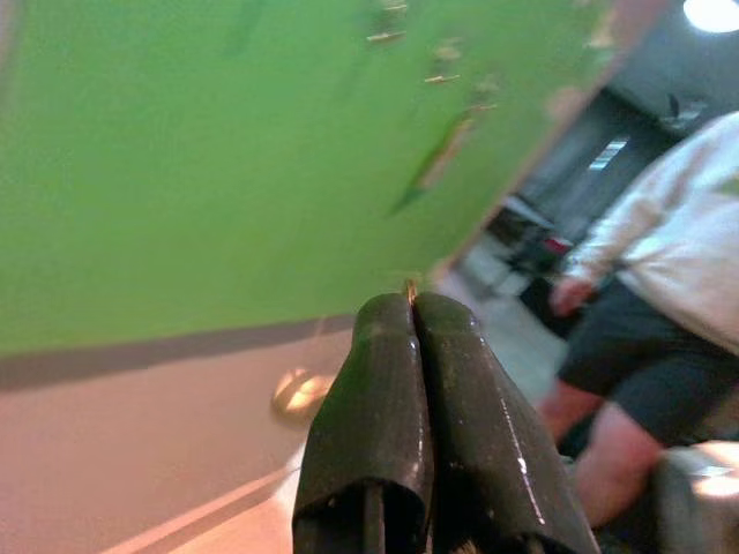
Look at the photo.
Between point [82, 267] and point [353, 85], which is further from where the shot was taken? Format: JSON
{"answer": "point [353, 85]"}

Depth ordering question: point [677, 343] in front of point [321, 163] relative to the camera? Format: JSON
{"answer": false}

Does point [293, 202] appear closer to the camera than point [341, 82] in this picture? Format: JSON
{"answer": false}

